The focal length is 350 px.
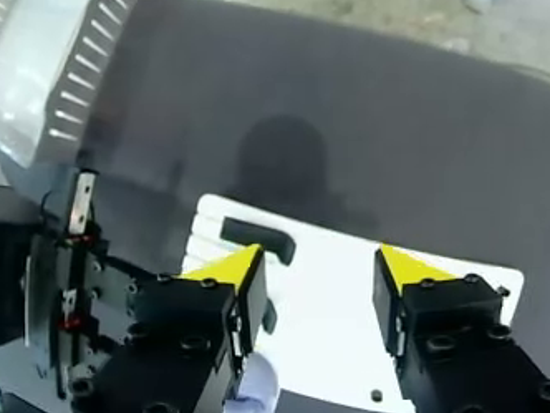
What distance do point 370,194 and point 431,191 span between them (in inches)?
2.07

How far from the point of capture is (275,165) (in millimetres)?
303

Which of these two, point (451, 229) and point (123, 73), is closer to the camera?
point (451, 229)

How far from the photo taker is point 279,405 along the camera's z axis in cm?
30.6

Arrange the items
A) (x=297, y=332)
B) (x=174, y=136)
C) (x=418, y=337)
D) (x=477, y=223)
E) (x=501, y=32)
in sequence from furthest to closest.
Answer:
1. (x=501, y=32)
2. (x=174, y=136)
3. (x=297, y=332)
4. (x=477, y=223)
5. (x=418, y=337)

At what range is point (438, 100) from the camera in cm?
27.2

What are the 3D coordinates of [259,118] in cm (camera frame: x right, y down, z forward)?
(-1.5, -7.7, 30.6)

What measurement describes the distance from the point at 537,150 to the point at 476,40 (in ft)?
2.930

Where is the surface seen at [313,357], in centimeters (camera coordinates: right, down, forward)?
(2.9, 13.7, 29.3)

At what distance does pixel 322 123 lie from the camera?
29.4cm

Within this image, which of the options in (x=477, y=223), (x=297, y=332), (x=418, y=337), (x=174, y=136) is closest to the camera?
(x=418, y=337)

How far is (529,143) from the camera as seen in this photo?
9.92 inches

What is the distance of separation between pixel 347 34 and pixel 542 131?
210 millimetres

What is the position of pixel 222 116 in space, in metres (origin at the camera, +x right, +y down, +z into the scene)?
(-0.049, -0.080, 0.313)

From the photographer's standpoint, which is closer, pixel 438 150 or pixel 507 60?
pixel 438 150

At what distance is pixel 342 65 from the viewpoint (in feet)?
0.954

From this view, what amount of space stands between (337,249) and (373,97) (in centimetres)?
13.5

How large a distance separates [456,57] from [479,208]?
5.53 inches

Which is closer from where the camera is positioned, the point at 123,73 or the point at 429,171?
the point at 429,171

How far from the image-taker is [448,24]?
91.4 centimetres

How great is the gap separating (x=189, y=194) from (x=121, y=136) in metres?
0.101

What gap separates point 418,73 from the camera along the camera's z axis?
276 millimetres

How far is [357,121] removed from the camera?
0.288 metres
